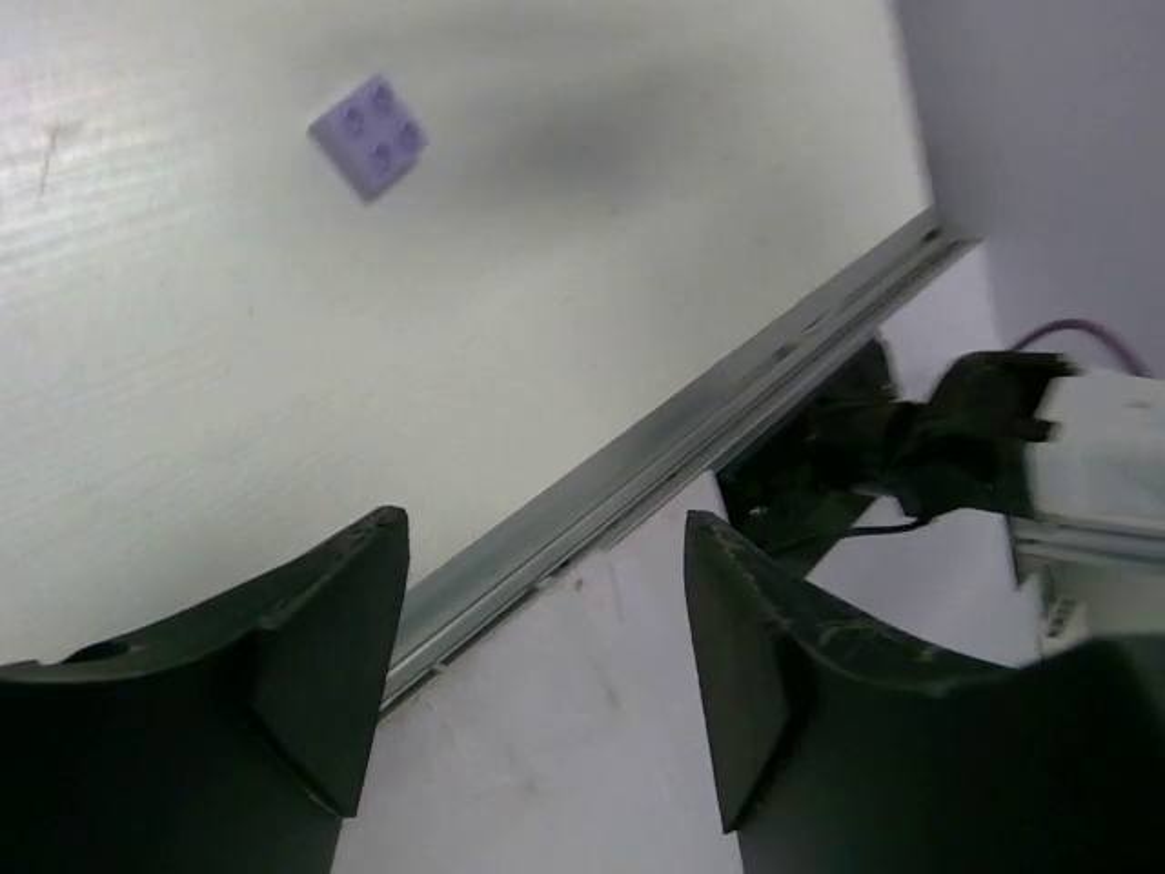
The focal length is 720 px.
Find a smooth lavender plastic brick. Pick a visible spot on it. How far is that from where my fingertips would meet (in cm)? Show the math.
Where the fingertips would meet: at (543, 524), depth ≈ 14.9 cm
Smooth lavender plastic brick: at (370, 135), depth ≈ 27.4 cm
Ahead = object depth - fingertip depth = 27.4 - 14.9 = 12.5 cm
Right of the fingertips ≈ -7.1 cm
Down from the fingertips ≈ -13.5 cm
Straight-line distance = sqrt(ahead^2 + right^2 + down^2) = sqrt(12.5^2 + (-7.1)^2 + (-13.5)^2) = 19.7 cm
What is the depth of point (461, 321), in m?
0.323
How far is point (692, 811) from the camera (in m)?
0.436
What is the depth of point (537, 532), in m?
0.357
